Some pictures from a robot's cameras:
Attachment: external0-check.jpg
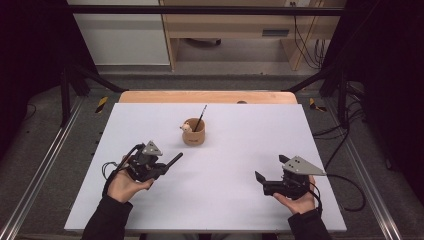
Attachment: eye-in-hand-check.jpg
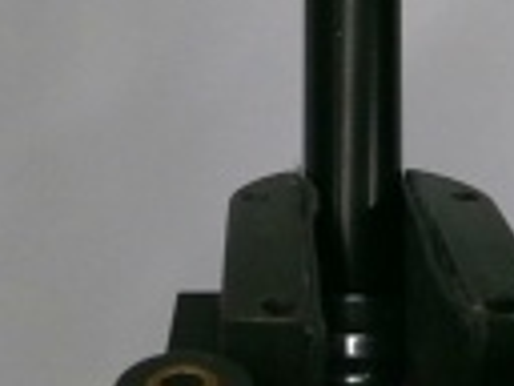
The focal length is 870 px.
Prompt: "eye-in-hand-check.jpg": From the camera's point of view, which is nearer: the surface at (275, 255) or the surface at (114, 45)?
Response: The surface at (275, 255).

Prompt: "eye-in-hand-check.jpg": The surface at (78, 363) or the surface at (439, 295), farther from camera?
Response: The surface at (78, 363).

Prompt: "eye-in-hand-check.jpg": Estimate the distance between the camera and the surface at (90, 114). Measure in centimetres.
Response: Approximately 19.0 cm.

